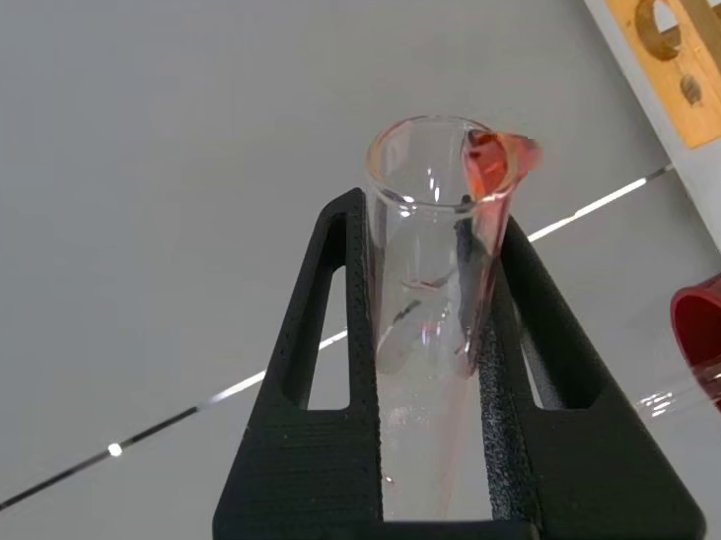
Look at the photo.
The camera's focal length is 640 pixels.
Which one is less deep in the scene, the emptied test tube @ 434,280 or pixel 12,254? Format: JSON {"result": "emptied test tube @ 434,280"}
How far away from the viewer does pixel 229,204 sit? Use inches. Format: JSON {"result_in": 16.4}
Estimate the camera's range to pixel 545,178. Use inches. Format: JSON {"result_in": 16.4}
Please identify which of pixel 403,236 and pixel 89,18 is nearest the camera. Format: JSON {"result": "pixel 403,236"}
